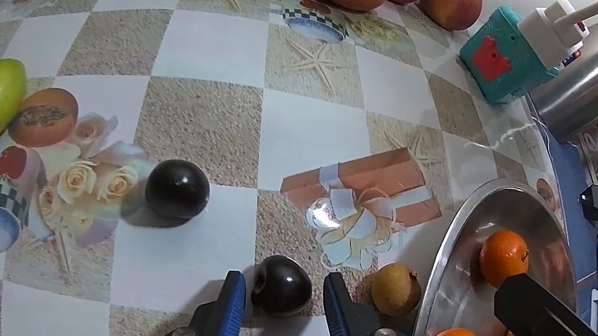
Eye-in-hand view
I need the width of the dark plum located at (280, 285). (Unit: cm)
2.5
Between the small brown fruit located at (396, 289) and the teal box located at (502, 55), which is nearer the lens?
small brown fruit
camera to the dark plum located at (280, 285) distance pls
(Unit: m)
0.115
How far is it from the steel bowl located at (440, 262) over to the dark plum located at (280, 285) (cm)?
7.7
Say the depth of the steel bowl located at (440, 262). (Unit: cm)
12.4
